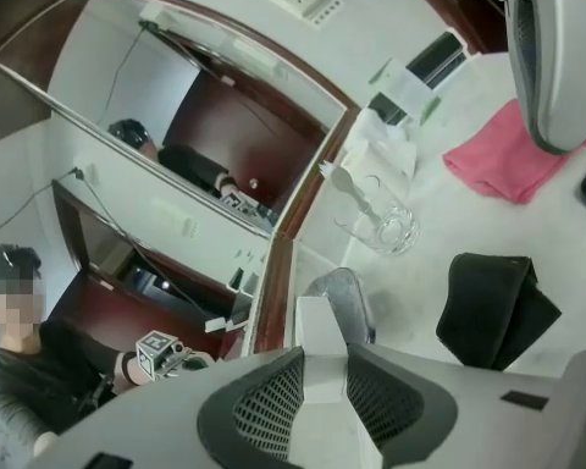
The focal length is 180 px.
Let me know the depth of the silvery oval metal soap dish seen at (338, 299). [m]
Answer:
0.151 meters
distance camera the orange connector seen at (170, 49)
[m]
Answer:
Orange connector not visible
